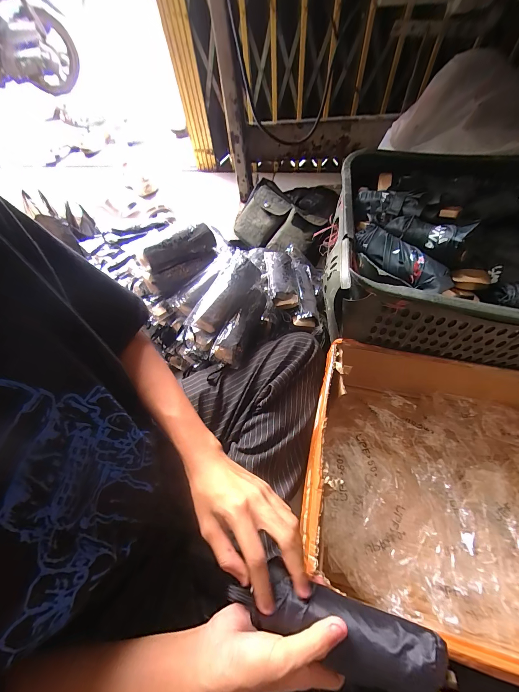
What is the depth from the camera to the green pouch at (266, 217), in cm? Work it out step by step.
Edge pixels: (279, 189), (242, 242)
Actual size parallel to the image plane ≈ 19.7 cm
Size in the image = √((279 − 242)² + (242 − 189)²) = 65 px
Focal length ≈ 280 px
Distance from the camera = focal length × actual size ÷ size in the image = 280 × 19.7 ÷ 65 = 84.9 cm
